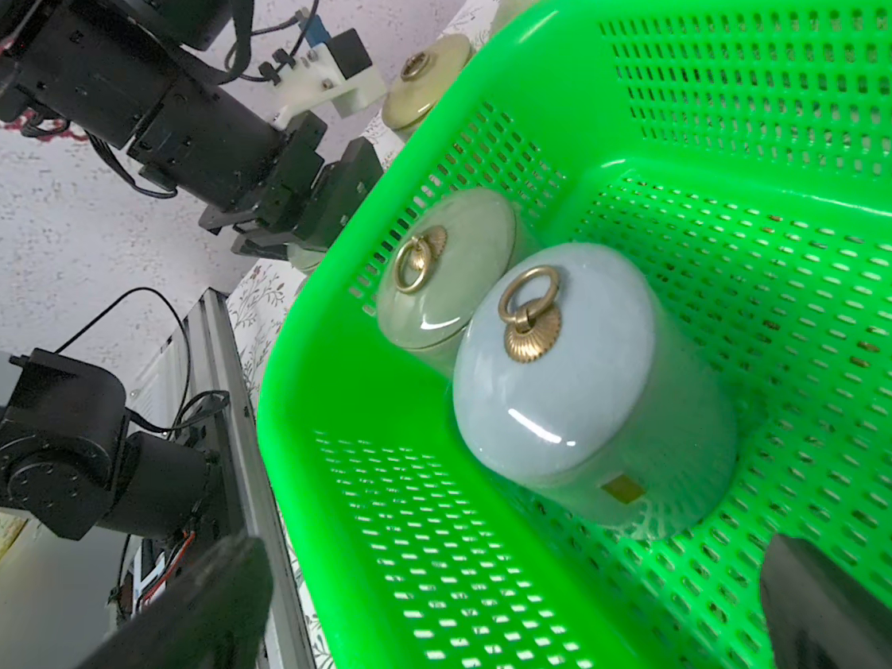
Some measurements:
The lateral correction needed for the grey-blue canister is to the right.
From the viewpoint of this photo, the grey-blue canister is 0.161 metres away.
